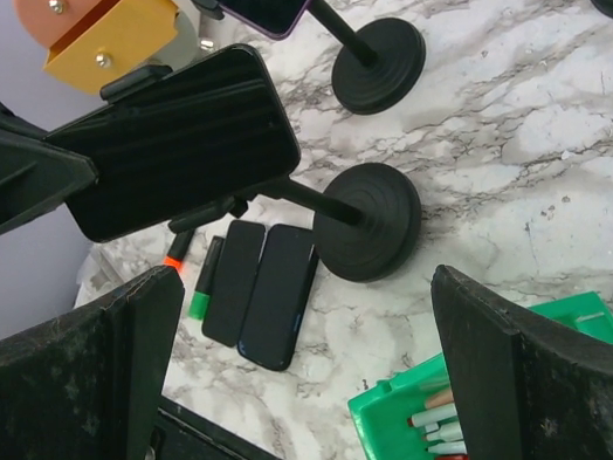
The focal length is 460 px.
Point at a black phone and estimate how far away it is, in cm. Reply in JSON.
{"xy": [205, 135], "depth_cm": 24.1}
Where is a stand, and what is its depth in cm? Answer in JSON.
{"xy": [369, 211], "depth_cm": 43.1}
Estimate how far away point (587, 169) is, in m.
0.353
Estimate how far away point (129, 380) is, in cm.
10.8
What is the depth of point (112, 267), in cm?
73.5
